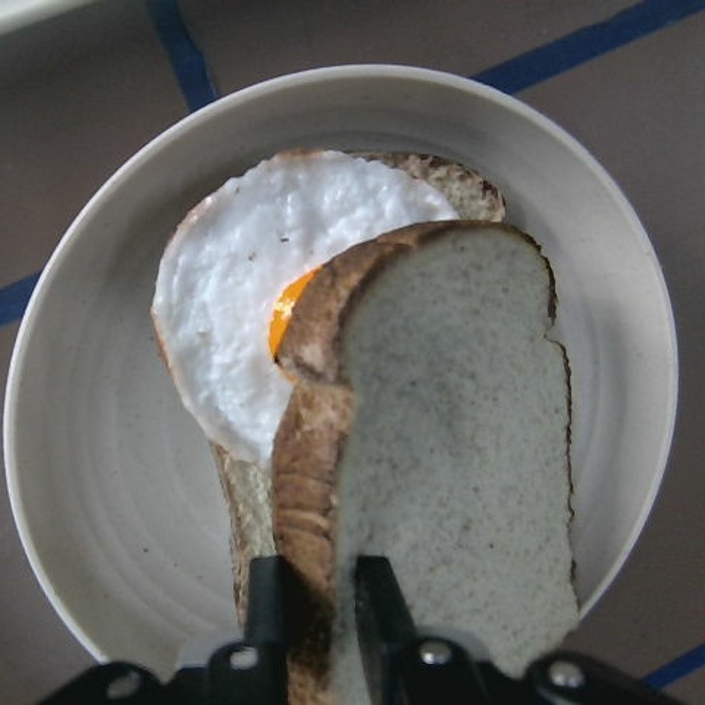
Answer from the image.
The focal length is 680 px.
nearest to gripper (the round cream plate at (47,442) | the pale bread slice at (442,486)) = pale bread slice
distance from fingertips to the fried egg at (229,281) (millimetres) = 81
